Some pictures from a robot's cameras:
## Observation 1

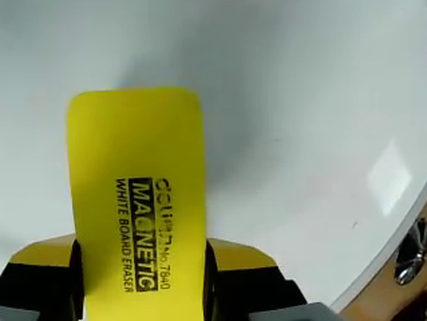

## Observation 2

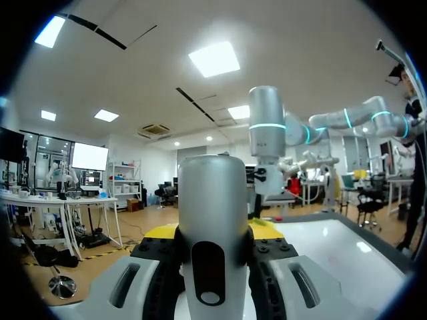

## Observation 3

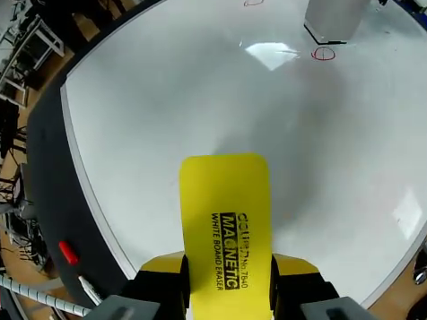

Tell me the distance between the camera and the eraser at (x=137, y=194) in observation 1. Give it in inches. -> 4 inches
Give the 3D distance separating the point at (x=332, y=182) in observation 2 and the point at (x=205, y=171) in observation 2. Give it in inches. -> 92 inches
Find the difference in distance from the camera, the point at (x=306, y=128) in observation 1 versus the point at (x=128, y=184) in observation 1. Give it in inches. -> 4 inches
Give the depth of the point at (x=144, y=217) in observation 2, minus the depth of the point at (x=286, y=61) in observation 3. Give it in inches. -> 118 inches
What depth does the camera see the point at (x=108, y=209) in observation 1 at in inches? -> 3 inches
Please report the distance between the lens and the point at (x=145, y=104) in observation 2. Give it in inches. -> 104 inches
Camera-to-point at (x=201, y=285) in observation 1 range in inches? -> 4 inches
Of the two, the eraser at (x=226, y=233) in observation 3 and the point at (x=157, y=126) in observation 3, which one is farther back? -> the point at (x=157, y=126) in observation 3
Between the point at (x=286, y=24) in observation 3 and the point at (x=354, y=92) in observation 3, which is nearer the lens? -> the point at (x=354, y=92) in observation 3
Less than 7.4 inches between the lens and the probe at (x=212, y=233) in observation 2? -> yes
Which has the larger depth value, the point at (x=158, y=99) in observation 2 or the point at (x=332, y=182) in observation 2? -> the point at (x=158, y=99) in observation 2
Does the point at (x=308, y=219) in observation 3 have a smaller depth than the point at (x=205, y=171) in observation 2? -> no
